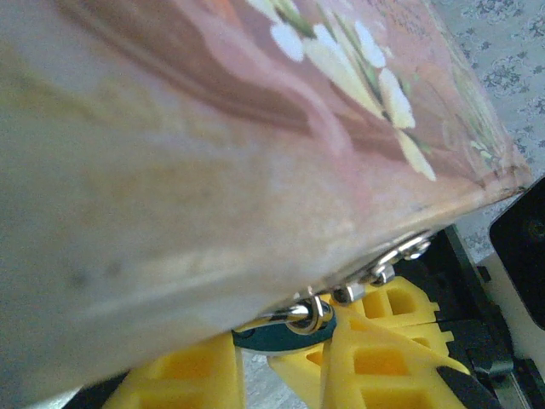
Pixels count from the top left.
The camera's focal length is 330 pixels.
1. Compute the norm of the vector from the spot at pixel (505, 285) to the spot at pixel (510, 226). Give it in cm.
About 3.0 centimeters.
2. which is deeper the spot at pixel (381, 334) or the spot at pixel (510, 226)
The spot at pixel (510, 226) is deeper.
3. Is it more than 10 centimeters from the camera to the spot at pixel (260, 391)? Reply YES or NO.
YES
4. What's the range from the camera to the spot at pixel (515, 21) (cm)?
Looks like 49.9 centimeters.
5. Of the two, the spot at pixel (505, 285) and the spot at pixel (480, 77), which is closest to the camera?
The spot at pixel (505, 285) is nearer the lens.
